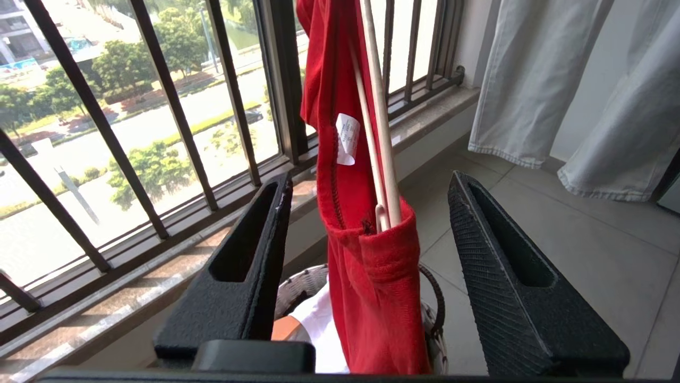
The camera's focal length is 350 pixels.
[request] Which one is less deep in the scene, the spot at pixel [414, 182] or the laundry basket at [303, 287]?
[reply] the laundry basket at [303, 287]
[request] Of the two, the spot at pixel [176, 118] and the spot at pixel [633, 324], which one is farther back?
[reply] the spot at pixel [633, 324]
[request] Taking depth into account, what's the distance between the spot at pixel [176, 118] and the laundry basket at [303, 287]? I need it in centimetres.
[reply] around 35.8 cm
